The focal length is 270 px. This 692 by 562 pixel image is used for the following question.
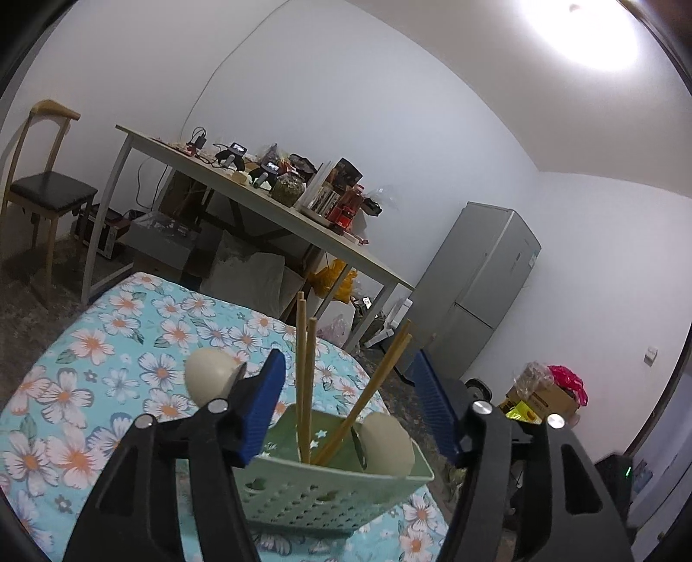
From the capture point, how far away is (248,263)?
122.6cm

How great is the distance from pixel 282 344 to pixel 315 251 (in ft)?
4.50

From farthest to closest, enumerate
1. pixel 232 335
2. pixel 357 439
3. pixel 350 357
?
pixel 350 357 → pixel 232 335 → pixel 357 439

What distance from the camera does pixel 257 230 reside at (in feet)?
5.35

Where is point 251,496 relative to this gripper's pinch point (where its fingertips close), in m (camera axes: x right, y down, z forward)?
(-0.069, 0.114, 0.012)

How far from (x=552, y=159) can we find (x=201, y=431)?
3295 mm

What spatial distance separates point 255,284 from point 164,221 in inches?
21.77

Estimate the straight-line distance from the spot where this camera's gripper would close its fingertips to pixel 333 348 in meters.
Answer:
0.47

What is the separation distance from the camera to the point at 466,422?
7.1 centimetres

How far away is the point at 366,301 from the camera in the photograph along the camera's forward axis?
2.02m

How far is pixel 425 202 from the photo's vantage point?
2.13 metres

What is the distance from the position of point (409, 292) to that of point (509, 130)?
2081 mm

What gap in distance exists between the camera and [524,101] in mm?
1558

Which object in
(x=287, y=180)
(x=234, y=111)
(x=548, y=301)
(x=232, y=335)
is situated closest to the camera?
(x=232, y=335)

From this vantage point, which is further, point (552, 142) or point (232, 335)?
point (552, 142)

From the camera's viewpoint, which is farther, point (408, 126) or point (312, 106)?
point (408, 126)

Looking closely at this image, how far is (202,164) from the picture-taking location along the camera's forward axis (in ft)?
2.10

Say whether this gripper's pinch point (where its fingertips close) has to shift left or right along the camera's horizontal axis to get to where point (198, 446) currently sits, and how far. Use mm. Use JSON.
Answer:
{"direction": "left", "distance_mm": 40}

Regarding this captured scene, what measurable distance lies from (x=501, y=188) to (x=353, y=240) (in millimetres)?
1963

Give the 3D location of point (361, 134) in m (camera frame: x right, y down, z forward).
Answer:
(0.122, -1.222, 1.816)

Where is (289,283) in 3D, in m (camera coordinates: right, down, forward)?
(-0.303, -0.041, 1.395)

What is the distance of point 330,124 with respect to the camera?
5.723 feet

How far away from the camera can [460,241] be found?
2.08 meters

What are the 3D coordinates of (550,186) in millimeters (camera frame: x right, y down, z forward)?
(2186, -1129, 2058)

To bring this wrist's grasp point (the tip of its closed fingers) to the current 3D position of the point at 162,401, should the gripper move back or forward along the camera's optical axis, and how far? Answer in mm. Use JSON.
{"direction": "forward", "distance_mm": 102}

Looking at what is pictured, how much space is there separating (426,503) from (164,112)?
7.492 ft

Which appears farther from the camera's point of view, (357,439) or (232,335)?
(232,335)
